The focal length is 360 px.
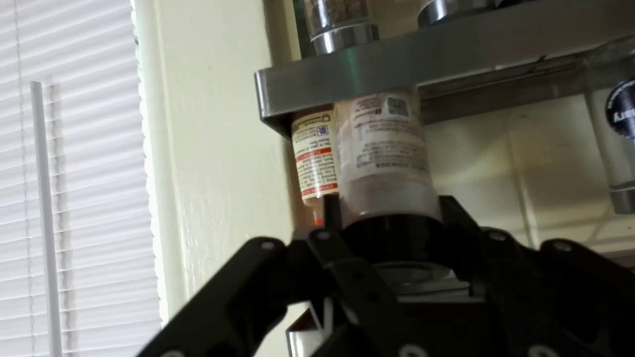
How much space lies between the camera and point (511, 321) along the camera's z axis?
0.078m

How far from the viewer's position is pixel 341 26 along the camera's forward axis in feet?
0.717

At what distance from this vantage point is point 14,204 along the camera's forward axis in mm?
418

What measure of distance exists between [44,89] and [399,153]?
0.450 meters

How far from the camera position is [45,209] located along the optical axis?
1.330 ft

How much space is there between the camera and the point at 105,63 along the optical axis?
405 mm

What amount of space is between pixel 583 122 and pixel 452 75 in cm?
12.2

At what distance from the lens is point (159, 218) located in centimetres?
37.5

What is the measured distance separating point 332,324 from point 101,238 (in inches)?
14.61

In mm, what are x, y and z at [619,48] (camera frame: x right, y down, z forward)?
(159, -70, 194)

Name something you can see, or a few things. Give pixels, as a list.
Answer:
- clear jar (382, 149)

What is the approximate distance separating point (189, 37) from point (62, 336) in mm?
345

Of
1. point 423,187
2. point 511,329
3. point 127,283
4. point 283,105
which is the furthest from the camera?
point 127,283

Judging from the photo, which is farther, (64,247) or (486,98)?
(64,247)

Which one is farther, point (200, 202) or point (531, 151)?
point (200, 202)

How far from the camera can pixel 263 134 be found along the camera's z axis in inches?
9.69

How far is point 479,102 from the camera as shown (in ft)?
0.776

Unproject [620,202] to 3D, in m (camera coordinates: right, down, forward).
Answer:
(0.157, 0.012, 0.191)
